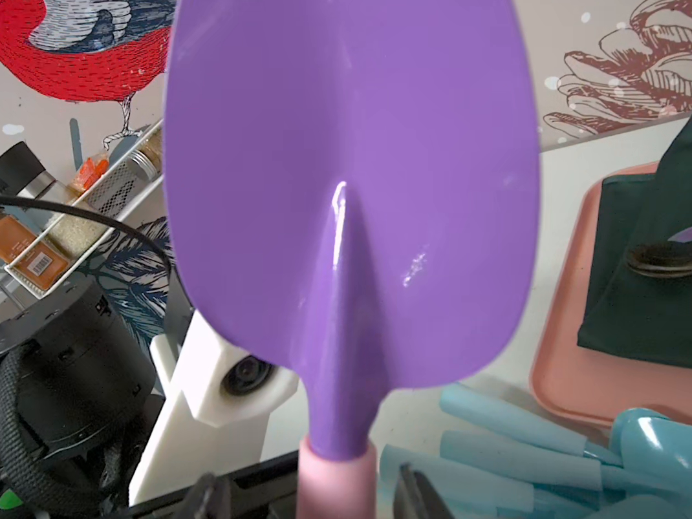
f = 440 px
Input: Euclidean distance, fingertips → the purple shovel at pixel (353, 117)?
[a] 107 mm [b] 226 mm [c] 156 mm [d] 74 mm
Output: [d] 74 mm
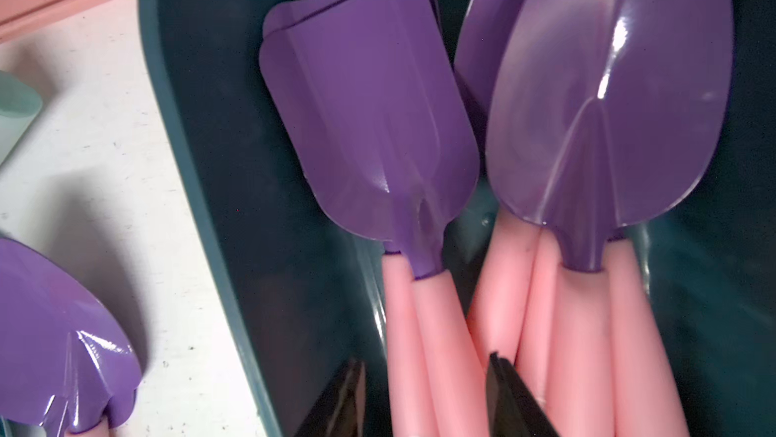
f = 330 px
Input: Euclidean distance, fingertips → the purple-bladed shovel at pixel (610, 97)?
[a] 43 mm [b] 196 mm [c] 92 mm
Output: [c] 92 mm
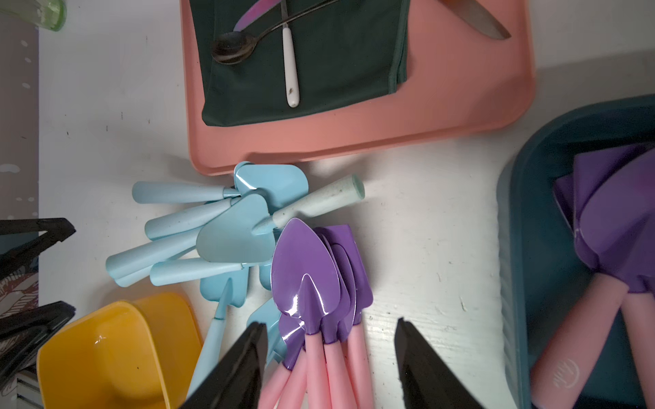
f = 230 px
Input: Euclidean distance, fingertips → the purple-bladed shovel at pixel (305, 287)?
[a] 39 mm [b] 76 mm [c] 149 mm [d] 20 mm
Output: [c] 149 mm
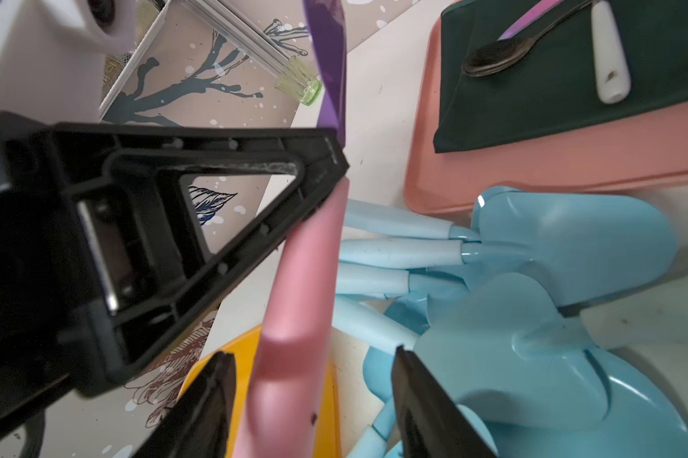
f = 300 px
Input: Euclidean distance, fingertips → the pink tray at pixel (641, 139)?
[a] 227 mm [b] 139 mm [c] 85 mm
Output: [a] 227 mm
